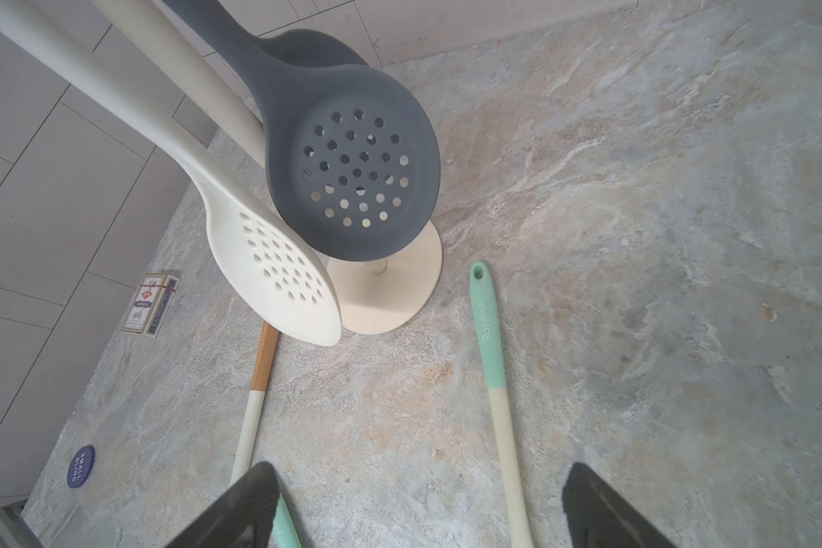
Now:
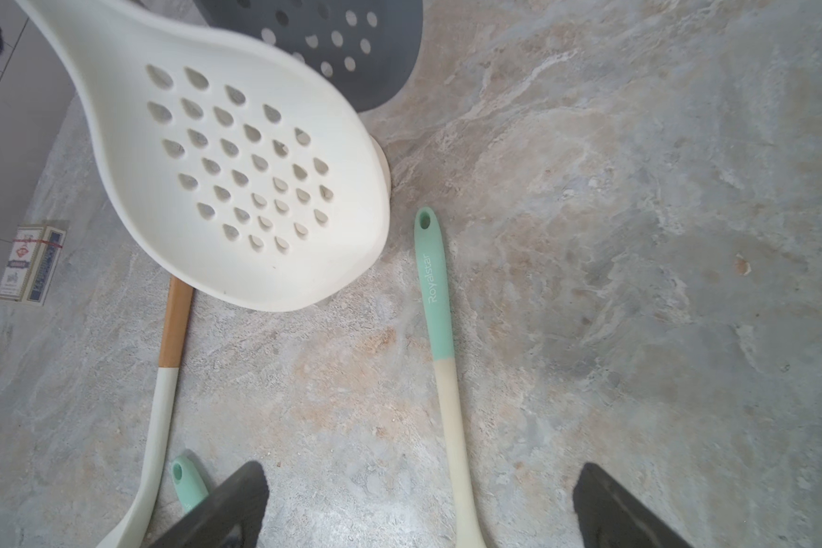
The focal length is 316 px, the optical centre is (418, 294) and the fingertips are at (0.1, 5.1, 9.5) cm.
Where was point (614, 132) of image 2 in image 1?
[641, 201]
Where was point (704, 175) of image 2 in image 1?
[725, 236]
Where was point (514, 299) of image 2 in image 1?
[559, 339]
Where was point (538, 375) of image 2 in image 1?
[583, 406]
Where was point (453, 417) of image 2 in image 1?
[506, 441]
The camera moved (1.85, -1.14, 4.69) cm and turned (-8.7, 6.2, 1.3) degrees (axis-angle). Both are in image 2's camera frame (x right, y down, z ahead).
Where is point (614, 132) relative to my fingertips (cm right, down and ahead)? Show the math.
In image 1: (641, 201)
Lens distortion: small, but non-square pixels can throw off triangulation
Depth ≈ 22.1 cm
Right of the camera ≈ 13.8 cm
Down from the camera ≈ -10.6 cm
Offset = (right, down, depth) - fingertips = (13.8, -10.6, 22.1) - (0.1, 5.1, 9.5) = (13.7, -15.7, 12.6) cm
Between the fingers? no
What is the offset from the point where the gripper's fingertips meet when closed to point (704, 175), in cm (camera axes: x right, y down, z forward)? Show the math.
In image 1: (725, 236)
Lens distortion: small
Corrected for the turn = (725, 236) rotated by (8.7, -6.2, -1.3) degrees = (673, 186)
Parallax in x = 673 - 704 = -31 px
Pixels from centre = 673 - 418 = 255 px
Depth = (focal length × move right - pixels from centre × move ahead) / parallax = (316 × 1.85 - 255 × 4.69) / (-31) = (584.6 - 1195.95) / (-31) = -611.35 / (-31) = 19.7 cm
Right of the camera ≈ 17.9 cm
Down from the camera ≈ -7.0 cm
Offset = (right, down, depth) - fingertips = (17.9, -7.0, 19.7) - (0.1, 5.1, 9.5) = (17.8, -12.1, 10.2) cm
Between the fingers? no
